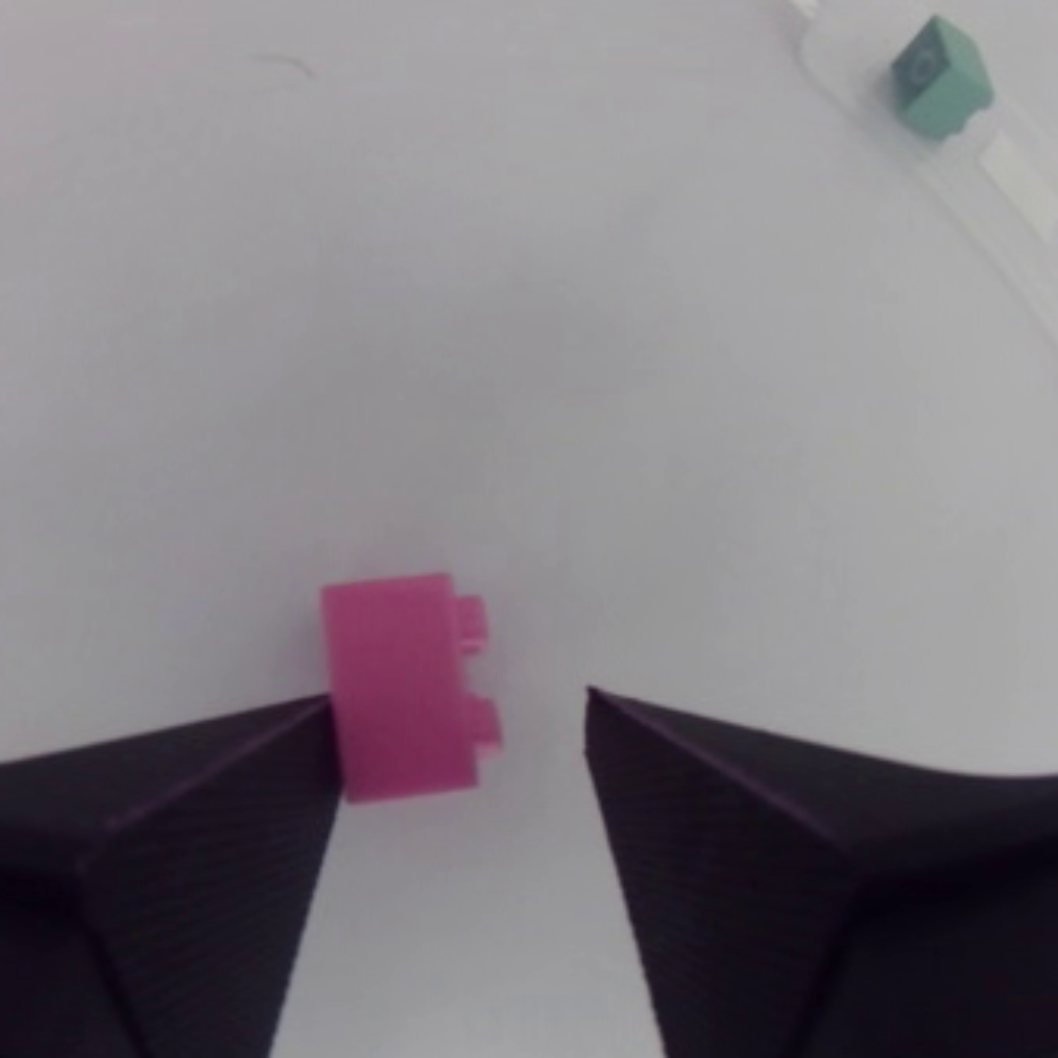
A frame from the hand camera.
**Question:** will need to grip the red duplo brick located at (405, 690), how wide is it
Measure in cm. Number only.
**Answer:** 2.2

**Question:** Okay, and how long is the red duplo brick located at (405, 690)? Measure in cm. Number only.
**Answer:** 3.6

